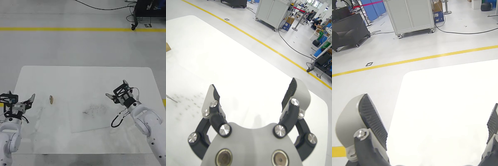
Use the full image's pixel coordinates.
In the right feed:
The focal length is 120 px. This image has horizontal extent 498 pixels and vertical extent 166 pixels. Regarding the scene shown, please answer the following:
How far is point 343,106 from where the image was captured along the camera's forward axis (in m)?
1.660

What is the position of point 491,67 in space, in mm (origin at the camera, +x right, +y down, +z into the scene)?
(259, -54, 376)

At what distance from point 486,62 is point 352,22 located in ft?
12.587

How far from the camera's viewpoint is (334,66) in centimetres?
289.6

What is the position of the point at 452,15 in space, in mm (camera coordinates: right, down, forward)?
(1122, -2060, 3687)

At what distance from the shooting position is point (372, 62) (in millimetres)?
2470

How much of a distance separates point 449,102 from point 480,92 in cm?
9.5

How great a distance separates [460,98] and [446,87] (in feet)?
0.216

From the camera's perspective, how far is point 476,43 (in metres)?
1.948

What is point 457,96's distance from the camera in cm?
32.7

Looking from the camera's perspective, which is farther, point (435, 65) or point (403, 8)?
point (403, 8)

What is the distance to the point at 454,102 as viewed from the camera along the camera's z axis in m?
0.316

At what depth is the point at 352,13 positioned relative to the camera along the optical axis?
369.0 centimetres

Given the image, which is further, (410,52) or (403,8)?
(403,8)

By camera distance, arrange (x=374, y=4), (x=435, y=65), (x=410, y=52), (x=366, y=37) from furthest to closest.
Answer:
(x=374, y=4), (x=366, y=37), (x=410, y=52), (x=435, y=65)

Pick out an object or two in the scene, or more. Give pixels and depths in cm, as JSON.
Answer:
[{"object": "grey metal cabinet", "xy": [409, 13], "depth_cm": 284.8}]

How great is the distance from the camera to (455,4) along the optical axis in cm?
478.3

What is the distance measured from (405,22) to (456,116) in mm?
3090
